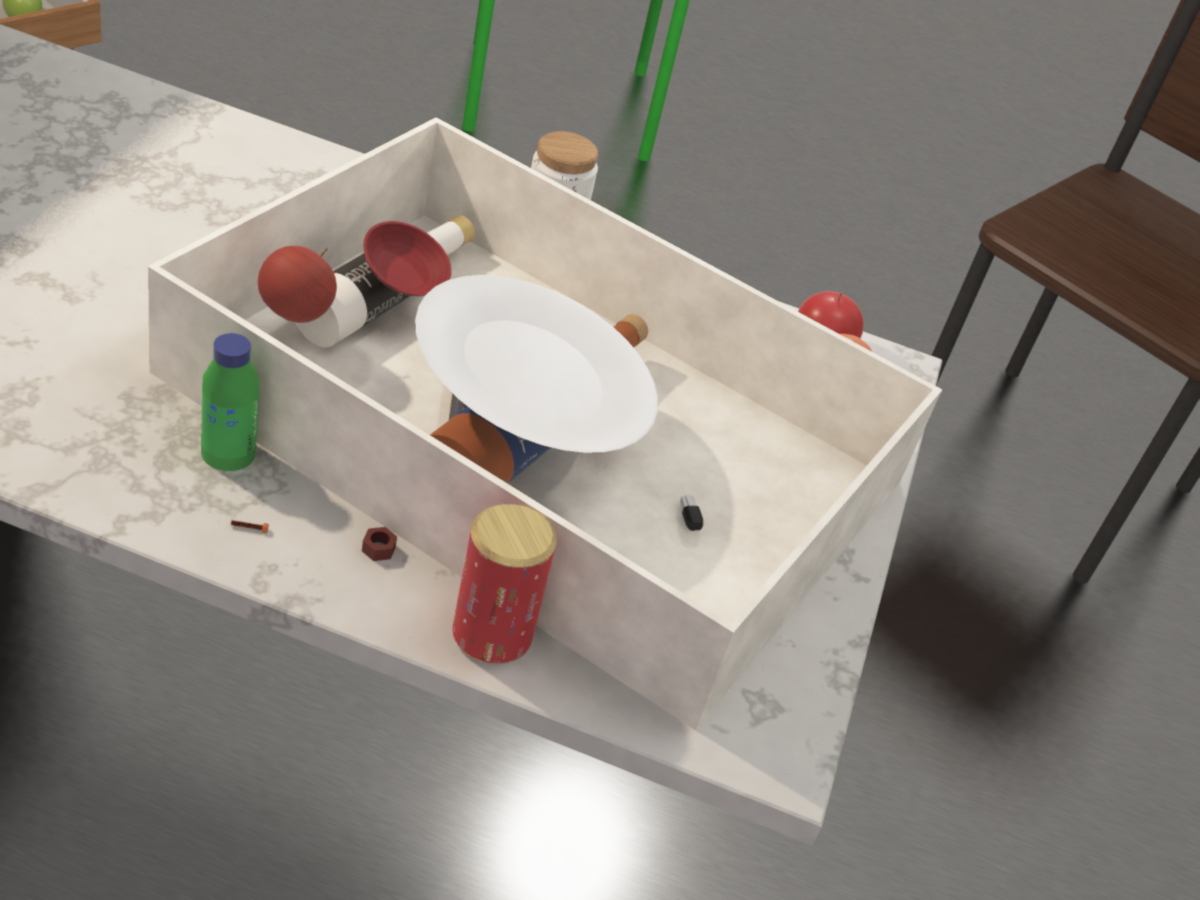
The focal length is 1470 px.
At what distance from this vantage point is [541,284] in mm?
1565

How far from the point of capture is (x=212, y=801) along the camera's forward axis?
1814mm

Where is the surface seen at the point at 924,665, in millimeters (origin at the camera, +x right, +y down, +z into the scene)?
(489, 325, 2216)

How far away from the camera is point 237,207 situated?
1.57 metres

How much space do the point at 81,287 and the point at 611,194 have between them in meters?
1.73

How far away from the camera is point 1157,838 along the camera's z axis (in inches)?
81.01

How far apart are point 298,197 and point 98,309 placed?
8.61 inches

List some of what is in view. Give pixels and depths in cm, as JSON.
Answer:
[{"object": "bowl", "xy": [406, 258], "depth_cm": 145.1}, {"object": "nut", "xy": [379, 537], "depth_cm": 124.5}]

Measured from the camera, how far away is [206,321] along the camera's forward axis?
126.3cm

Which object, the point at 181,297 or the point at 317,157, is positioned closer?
the point at 181,297

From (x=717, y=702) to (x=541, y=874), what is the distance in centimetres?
73.7

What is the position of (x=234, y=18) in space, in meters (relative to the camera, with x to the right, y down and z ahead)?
(-0.812, -0.958, 3.266)

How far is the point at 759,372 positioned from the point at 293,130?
0.64 metres

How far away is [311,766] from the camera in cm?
187.8

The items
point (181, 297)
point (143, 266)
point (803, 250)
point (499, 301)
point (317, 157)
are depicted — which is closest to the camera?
point (181, 297)

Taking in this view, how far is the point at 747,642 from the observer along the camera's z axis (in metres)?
1.16

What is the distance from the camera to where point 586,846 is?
73.61 inches

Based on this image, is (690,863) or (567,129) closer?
(690,863)
